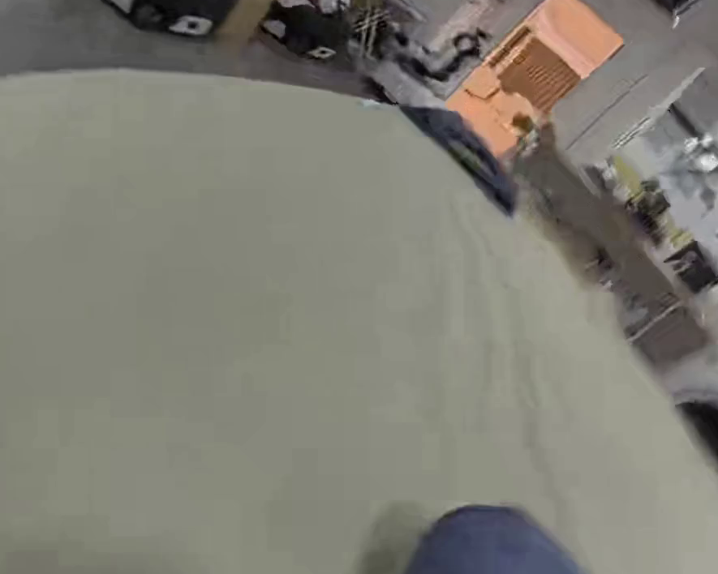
The distance between the camera and pixel (225,34) comes out to two hundred forty-six centimetres.
Ranking pixel (485,259) and pixel (444,139) by depth, the farther comes out as pixel (444,139).
From the camera's viewpoint, the closer of pixel (508,323) and pixel (710,388) is pixel (508,323).
The camera's distance to pixel (620,210) is greater than its distance to pixel (483,276) by eighty-three centimetres.
The 3D distance between pixel (483,276) and pixel (225,34) comes to two hundred sixty-two centimetres.
